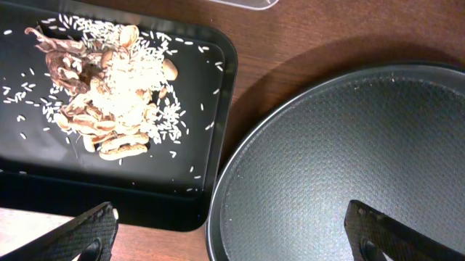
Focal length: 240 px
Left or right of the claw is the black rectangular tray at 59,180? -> left
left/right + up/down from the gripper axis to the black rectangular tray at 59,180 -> left: 18.6 centimeters, down: 8.6 centimeters
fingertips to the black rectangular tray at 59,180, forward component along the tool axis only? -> 13.1 centimeters
